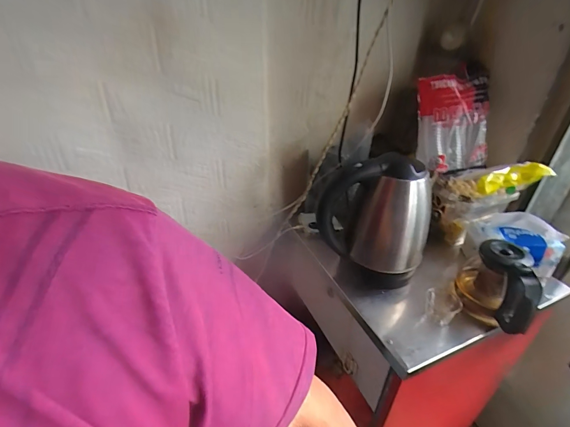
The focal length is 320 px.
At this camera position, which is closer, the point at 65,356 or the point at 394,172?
the point at 65,356

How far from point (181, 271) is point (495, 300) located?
0.561 meters

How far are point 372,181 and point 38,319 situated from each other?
1.617 ft

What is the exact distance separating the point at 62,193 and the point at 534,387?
4.793 feet

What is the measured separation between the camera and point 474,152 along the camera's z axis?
0.709 meters

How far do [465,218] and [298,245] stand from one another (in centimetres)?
39.4

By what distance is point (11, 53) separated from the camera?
473 millimetres

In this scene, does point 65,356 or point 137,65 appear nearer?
point 65,356

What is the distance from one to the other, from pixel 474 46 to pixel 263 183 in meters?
0.544

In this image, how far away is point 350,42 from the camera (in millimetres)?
664

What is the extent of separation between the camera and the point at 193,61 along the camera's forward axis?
672 mm

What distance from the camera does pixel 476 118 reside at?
0.657 meters

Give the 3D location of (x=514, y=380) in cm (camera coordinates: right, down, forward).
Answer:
(81.6, 59.5, 113.1)

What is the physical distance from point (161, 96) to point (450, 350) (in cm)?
68.0

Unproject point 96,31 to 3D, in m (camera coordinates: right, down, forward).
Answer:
(-0.313, -0.302, 0.527)

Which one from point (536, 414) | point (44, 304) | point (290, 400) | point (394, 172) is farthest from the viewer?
point (536, 414)

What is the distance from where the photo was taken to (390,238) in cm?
57.4

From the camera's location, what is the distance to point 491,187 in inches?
23.62

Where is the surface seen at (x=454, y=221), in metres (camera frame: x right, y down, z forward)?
(0.388, 0.019, 0.729)

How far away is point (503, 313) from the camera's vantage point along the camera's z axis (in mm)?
522

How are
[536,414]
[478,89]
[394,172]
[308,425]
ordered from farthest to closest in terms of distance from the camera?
1. [536,414]
2. [478,89]
3. [394,172]
4. [308,425]

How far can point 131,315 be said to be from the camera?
14.9 centimetres

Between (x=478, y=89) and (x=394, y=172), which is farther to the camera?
(x=478, y=89)
